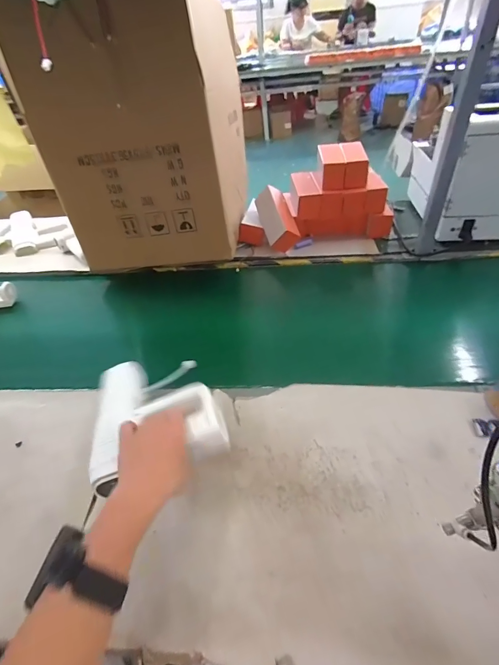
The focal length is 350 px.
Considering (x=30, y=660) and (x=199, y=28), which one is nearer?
(x=30, y=660)

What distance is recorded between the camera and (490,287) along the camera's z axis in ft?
3.08

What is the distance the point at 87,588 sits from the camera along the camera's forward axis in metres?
0.31

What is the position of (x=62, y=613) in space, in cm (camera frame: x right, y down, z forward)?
(-15.4, 23.1, 28.8)

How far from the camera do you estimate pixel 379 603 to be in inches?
15.42

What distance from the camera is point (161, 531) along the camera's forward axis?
0.46m

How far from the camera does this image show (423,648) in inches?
14.28

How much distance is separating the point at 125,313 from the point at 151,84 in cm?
50.3

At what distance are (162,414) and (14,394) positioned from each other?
0.36 metres

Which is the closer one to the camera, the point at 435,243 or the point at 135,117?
the point at 135,117

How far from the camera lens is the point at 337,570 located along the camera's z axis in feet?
1.36

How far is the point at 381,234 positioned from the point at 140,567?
897 mm

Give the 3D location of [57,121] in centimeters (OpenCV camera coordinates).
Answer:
(-36.7, -40.4, 67.0)

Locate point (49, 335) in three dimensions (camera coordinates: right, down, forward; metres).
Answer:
(-0.475, 0.006, 0.832)

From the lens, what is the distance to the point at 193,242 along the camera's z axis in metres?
0.81

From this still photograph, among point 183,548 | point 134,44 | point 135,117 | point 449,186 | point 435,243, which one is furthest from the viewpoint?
point 435,243

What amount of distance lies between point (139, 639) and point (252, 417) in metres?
0.30

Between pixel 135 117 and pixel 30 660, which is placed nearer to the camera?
pixel 30 660

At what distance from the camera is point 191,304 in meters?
0.93

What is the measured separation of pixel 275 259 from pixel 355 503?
62.4 centimetres

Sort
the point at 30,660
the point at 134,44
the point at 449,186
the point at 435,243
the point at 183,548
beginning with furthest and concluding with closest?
the point at 435,243 > the point at 449,186 > the point at 134,44 > the point at 183,548 > the point at 30,660

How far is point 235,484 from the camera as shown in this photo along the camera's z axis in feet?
1.60

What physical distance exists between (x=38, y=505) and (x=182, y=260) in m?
0.56
